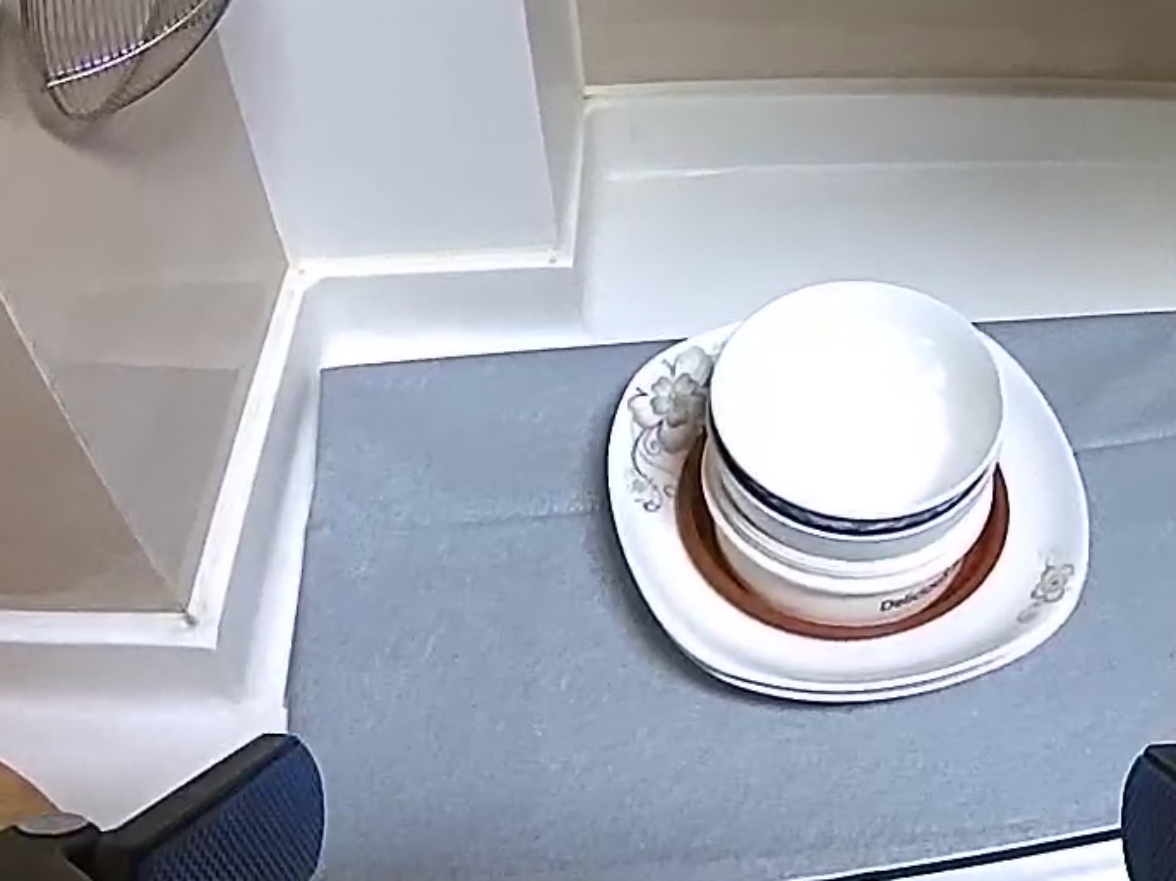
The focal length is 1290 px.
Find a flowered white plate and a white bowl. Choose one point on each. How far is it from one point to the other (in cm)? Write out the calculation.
Flowered white plate: at (1027, 592), depth: about 55.5 cm
White bowl: at (856, 407), depth: about 51.2 cm
Difference in the image plane: about 11.3 cm
Depth difference = 55.5 - 51.2 = 4.3 cm
Total distance = sqrt(difference in the image plane^2 + depth difference^2) = sqrt(11.3^2 + 4.3^2) = 12.1 cm
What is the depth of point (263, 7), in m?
0.549
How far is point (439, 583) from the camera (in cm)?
59.3
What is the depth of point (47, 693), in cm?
55.6
